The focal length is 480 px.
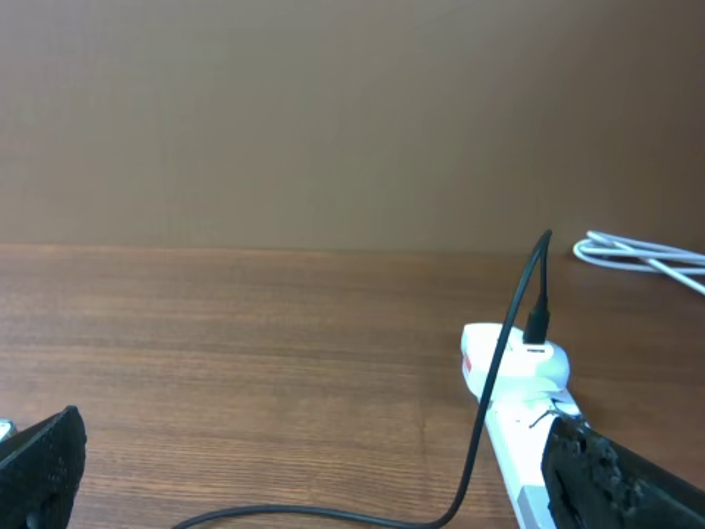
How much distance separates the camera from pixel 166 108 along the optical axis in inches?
22.08

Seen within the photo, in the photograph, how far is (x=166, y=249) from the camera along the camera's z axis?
631 mm

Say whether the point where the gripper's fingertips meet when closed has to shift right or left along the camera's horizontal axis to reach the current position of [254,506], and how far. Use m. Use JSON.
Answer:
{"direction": "left", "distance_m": 0.052}

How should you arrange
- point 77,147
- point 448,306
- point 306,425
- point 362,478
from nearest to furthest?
point 362,478
point 306,425
point 448,306
point 77,147

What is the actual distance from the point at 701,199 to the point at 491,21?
0.359m

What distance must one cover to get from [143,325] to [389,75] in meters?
0.389

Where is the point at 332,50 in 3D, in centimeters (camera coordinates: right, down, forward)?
(-2.3, -24.4, 54.2)

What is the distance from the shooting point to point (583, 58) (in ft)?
1.830

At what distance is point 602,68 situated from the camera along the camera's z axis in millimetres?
564

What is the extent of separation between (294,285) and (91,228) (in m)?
0.307

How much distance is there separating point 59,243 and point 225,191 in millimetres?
253

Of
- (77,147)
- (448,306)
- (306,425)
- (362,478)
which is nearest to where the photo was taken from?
(362,478)

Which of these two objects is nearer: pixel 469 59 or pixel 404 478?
pixel 404 478

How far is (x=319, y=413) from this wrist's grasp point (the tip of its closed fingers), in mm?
282

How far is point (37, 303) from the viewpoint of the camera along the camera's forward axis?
49.0 cm

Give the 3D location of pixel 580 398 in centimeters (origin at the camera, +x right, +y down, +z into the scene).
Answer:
(18.3, 10.8, 39.7)

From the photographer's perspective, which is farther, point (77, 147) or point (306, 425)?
point (77, 147)

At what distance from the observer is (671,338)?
1.608 ft

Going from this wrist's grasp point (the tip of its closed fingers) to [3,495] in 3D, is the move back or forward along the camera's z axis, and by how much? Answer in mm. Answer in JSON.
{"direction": "back", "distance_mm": 27}

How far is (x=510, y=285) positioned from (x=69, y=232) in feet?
1.906

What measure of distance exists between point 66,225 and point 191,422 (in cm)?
42.1

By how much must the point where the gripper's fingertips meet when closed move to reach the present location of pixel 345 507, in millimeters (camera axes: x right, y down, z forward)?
(3, 114, 197)

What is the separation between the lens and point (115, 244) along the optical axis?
0.636 m

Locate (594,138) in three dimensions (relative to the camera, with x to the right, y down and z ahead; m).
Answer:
(0.292, -0.153, 0.599)

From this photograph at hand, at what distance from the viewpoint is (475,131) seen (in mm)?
589

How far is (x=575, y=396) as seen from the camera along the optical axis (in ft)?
1.315

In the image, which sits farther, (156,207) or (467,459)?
(156,207)
